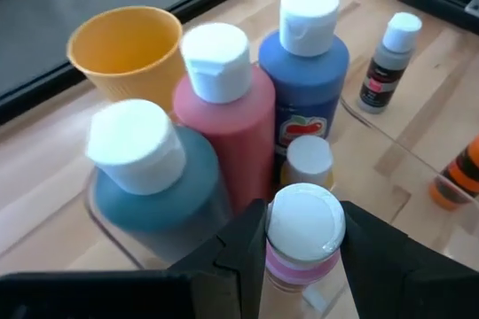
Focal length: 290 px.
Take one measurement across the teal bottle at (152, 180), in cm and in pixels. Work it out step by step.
Real size: about 4.7 cm
Opposite edges: (119, 227), (189, 130)
Size in pixels = sqrt((189 - 119)^2 + (227 - 130)^2) = 120 px
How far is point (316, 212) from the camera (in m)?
0.093
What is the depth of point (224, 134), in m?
0.128
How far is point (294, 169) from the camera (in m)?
0.161
